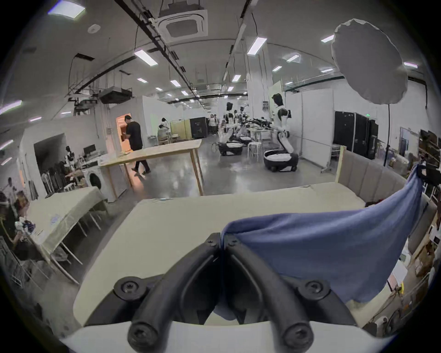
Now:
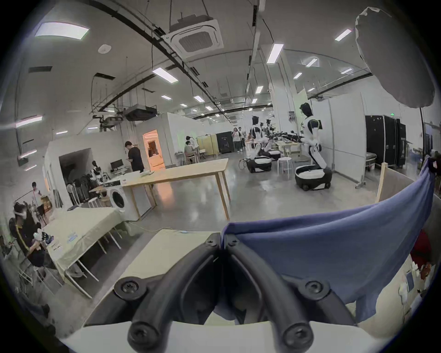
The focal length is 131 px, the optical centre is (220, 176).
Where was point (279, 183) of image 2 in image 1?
[249, 165]
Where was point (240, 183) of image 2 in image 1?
[211, 165]
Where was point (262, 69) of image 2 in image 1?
[242, 59]
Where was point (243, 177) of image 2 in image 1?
[215, 159]
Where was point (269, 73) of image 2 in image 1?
[249, 63]
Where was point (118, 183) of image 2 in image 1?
[96, 163]
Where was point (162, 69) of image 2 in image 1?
[144, 52]
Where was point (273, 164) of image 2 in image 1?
[244, 149]
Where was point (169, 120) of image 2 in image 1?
[144, 104]
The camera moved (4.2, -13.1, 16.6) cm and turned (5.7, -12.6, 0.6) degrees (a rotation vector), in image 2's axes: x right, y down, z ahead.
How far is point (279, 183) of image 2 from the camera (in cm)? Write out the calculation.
In image 1: (249, 165)
Lens distortion: small
With the camera's turn undone = (249, 165) rotated by (-5.7, 12.6, -0.6) degrees = (281, 177)
Shift in y = 177 - 183 = -6 px, too small to triangulate
Estimated depth ~ 259.1 cm
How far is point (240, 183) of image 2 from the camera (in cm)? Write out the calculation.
In image 1: (211, 165)
Lens distortion: small
With the camera's turn undone = (211, 165) rotated by (-5.7, 12.6, -0.6) degrees = (240, 178)
Shift in y = 178 - 183 = -5 px, too small to triangulate
Estimated depth ~ 308.6 cm
